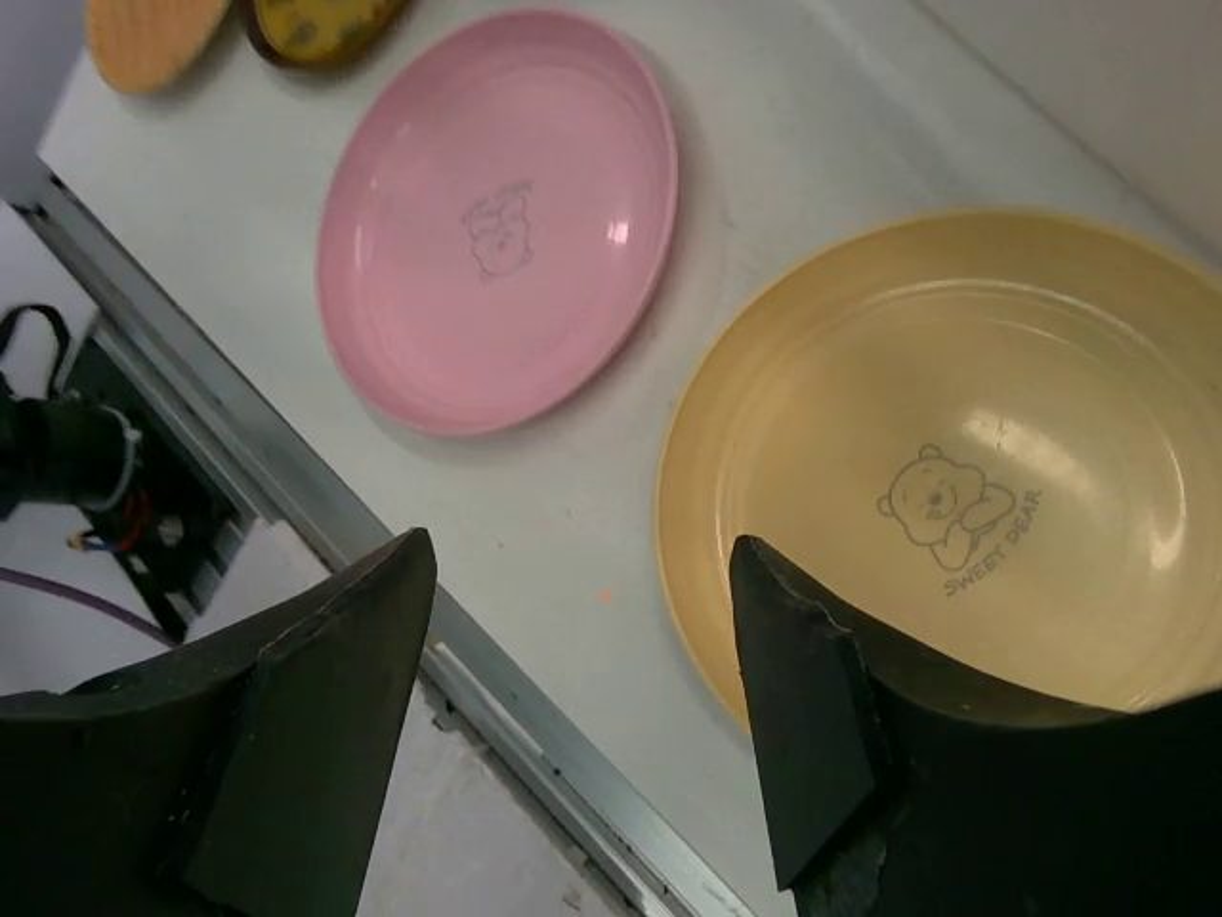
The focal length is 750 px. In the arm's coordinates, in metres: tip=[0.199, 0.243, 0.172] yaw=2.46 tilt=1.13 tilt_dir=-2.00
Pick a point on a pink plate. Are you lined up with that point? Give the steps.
Pink plate: pixel (499, 218)
Where the gripper would land, going straight down: (785, 577)
Gap right in the picture ≈ -0.131 m
Gap up in the picture ≈ 0.174 m
Picture right, in the arm's axes = (cos(yaw), sin(yaw)) = (cos(2.46), sin(2.46)) = (-0.777, 0.630)
Picture up, in the arm's axes = (-sin(yaw), cos(yaw)) = (-0.630, -0.777)
Move = gap right * picture right + gap up * picture up = -0.131 * (-0.777, 0.630) + 0.174 * (-0.630, -0.777) = (-0.008, -0.218) m
Target = tip + move = (0.199, 0.243) + (-0.008, -0.218) = (0.191, 0.025) m
Distance to move = sqrt((-0.008)^2 + (-0.218)^2) = 0.218 m
Lined up (within 0.02 m)? 0.218 >= 0.02, so no
